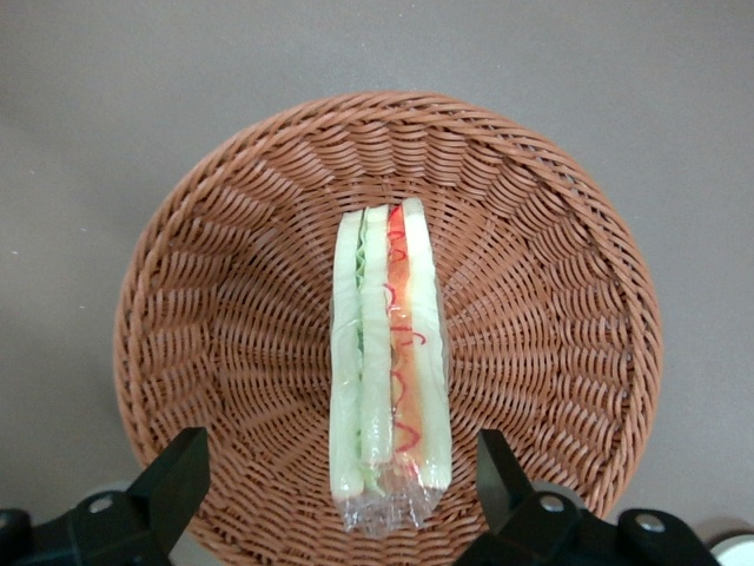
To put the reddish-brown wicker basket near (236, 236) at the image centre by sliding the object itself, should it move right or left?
right
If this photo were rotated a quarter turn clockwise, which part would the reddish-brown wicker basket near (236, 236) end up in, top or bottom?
top
